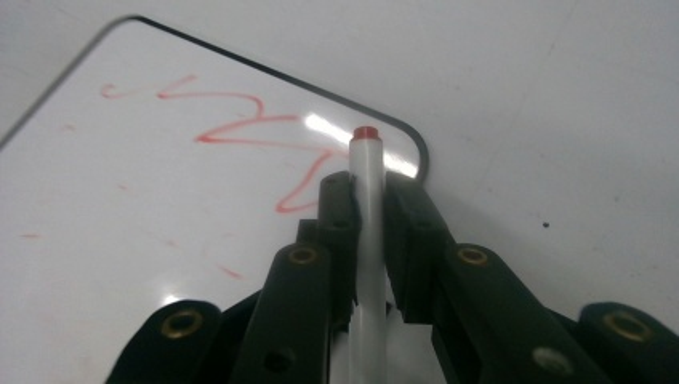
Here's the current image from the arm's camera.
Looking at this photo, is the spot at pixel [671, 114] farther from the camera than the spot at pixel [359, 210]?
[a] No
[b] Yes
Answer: [b]
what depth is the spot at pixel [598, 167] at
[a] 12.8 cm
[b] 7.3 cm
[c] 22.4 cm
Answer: [a]
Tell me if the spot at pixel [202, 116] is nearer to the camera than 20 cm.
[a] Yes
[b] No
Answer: [a]
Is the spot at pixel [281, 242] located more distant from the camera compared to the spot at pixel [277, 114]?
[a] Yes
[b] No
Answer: [b]
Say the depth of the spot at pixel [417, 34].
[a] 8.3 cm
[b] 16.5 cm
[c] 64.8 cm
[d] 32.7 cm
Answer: [b]
